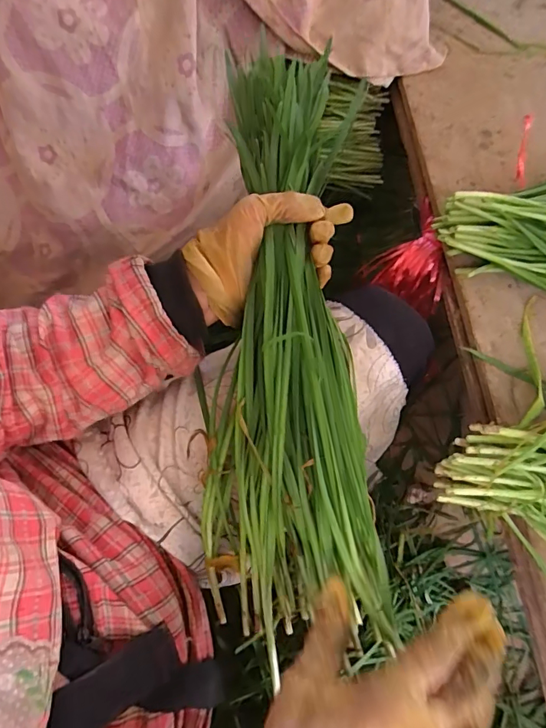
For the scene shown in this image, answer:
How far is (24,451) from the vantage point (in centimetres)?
36.5

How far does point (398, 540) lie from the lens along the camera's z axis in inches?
25.72

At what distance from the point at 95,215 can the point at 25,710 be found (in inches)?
21.14

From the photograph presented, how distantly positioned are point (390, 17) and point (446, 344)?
0.524 metres

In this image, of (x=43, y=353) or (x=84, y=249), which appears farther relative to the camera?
(x=84, y=249)

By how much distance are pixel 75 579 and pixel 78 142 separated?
50.0 cm

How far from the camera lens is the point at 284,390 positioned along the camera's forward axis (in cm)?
30.4

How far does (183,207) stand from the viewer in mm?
600

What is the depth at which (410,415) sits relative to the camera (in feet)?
2.535

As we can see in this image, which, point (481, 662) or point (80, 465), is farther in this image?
point (80, 465)

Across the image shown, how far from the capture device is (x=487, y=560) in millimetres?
662

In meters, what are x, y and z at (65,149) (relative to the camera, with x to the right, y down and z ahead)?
(-0.260, -0.269, 0.542)

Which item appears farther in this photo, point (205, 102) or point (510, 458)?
point (205, 102)

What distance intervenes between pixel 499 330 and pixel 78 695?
423 mm

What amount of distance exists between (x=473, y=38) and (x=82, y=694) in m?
0.827

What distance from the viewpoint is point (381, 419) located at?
388mm

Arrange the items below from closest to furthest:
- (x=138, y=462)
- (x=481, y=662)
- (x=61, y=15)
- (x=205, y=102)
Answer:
1. (x=481, y=662)
2. (x=138, y=462)
3. (x=61, y=15)
4. (x=205, y=102)

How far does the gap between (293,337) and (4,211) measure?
1.812 ft

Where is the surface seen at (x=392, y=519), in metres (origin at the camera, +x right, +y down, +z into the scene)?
(0.186, 0.242, 0.672)

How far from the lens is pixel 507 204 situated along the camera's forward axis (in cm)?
38.0

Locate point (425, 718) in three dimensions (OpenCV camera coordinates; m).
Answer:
(0.074, 0.171, 0.208)

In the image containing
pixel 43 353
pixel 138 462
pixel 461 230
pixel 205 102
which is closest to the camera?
pixel 43 353

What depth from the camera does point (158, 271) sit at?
341 mm
